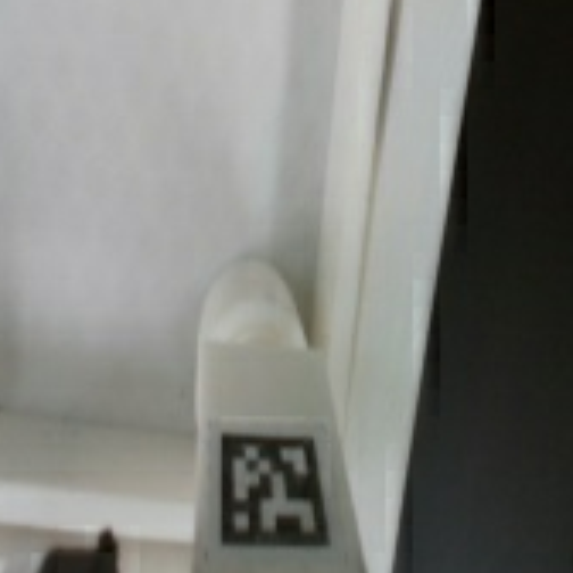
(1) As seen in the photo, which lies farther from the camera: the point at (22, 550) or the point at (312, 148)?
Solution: the point at (312, 148)
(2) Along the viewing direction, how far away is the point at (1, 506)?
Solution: 14.5 centimetres
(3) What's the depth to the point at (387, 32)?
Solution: 14.3 centimetres
